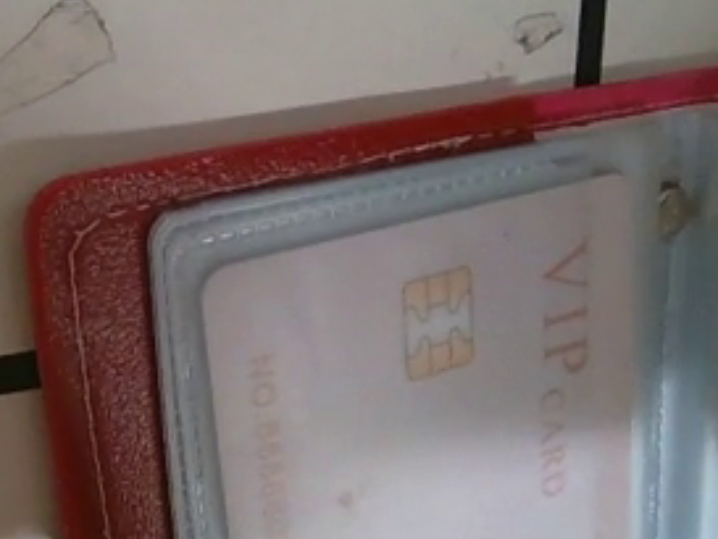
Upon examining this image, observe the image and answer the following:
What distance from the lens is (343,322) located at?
11.2cm

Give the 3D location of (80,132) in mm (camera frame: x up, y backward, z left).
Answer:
(13, -95, 26)

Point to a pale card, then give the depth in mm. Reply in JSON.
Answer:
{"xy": [437, 429], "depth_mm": 120}

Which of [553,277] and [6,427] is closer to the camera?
[6,427]

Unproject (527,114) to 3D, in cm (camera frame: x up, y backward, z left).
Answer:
(1.7, -12.0, -1.9)

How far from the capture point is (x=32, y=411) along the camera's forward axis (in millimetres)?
99

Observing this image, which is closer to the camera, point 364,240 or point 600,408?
point 364,240

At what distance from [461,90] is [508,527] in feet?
0.173

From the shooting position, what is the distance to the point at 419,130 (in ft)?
0.371

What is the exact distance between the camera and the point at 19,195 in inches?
3.66

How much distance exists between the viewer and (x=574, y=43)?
12.4 centimetres

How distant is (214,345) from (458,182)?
0.106ft

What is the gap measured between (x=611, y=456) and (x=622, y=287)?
0.072ft

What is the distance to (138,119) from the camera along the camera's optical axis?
0.319 ft

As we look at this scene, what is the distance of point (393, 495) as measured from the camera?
119 millimetres

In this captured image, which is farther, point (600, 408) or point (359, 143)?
point (600, 408)

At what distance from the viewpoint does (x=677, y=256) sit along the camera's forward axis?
0.136 m
